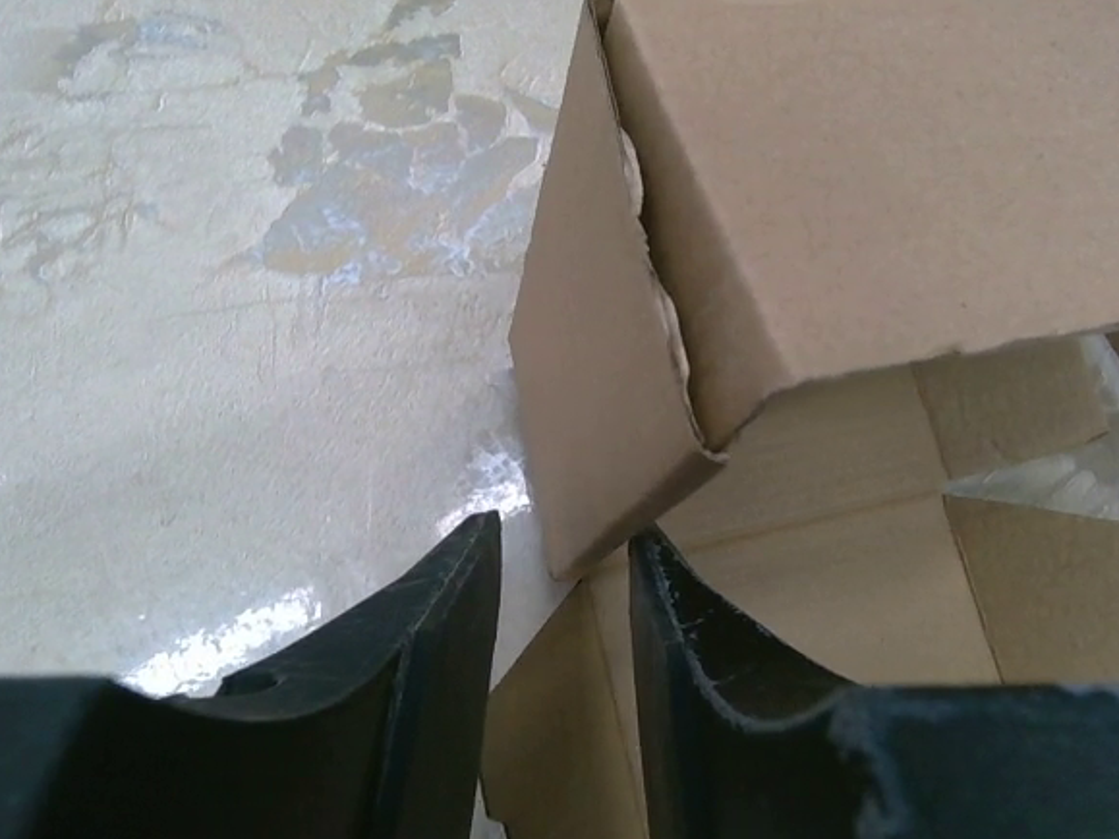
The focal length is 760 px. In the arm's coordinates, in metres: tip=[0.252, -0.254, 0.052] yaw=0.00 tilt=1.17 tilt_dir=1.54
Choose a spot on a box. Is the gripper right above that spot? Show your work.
Box: at (806, 310)
Spot straight below the gripper: (561, 546)
Offset right in the image ≈ 0.024 m
Offset up in the image ≈ 0.015 m
Image right, in the arm's axes = (cos(yaw), sin(yaw)) = (cos(0.00), sin(0.00)) = (1.000, 0.000)
Image up, in the arm's axes = (-sin(yaw), cos(yaw)) = (0.000, 1.000)
Move = offset right * image right + offset up * image up = 0.024 * (1.000, 0.000) + 0.015 * (0.000, 1.000) = (0.024, 0.015) m
Target = tip + move = (0.252, -0.254) + (0.024, 0.015) = (0.276, -0.239) m
Distance to move = sqrt(0.024^2 + 0.015^2) = 0.028 m
Lined up (within 0.02 m)? 0.028 >= 0.02, so no
